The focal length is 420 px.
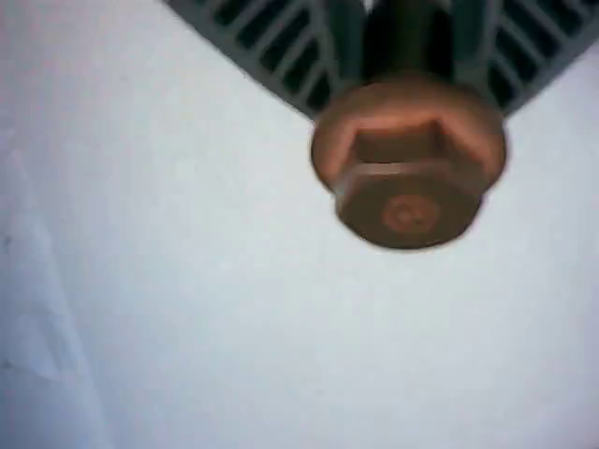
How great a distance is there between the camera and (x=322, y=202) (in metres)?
0.263

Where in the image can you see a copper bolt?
(409, 165)
